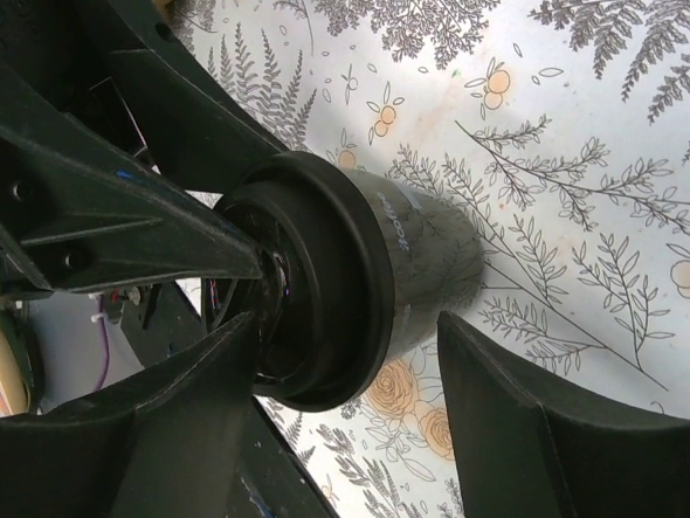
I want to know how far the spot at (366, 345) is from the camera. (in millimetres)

134 mm.

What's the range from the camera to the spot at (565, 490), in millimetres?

60 mm.

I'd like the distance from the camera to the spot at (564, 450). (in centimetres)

6.0 cm.

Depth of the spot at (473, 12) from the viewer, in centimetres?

20.3 cm.

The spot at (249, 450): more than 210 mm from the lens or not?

Yes.

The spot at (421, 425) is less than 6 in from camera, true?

No.

